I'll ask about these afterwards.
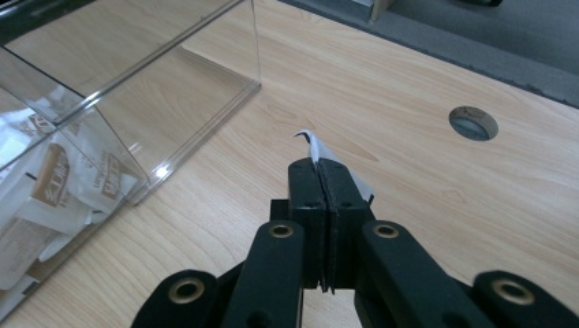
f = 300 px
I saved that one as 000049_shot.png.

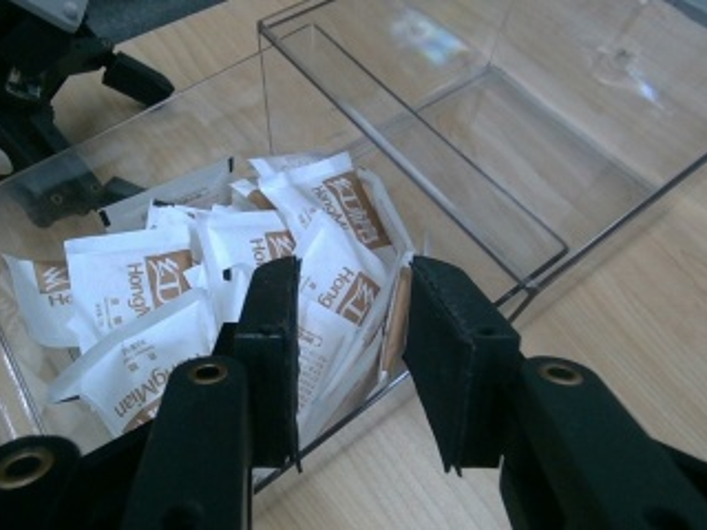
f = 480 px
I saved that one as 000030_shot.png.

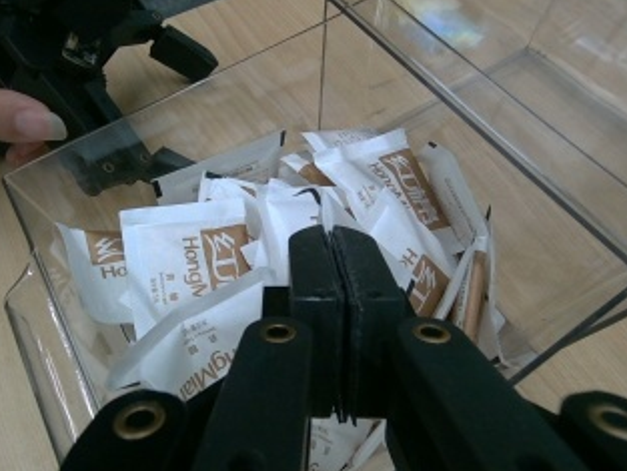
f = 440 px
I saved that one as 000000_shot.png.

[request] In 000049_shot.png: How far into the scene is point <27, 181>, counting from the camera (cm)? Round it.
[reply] Approximately 20 centimeters
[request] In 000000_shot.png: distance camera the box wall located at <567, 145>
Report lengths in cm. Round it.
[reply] Approximately 14 centimeters
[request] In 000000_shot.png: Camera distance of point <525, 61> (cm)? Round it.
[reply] Approximately 32 centimeters
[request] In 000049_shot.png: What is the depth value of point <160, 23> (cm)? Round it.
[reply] Approximately 37 centimeters
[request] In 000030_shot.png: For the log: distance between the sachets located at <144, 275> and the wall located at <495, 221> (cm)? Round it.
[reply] Approximately 14 centimeters
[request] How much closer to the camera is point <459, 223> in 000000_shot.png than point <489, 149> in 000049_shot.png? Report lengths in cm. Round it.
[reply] 10 centimeters
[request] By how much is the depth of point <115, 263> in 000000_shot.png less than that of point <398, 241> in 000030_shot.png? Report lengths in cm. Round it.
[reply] 4 centimeters
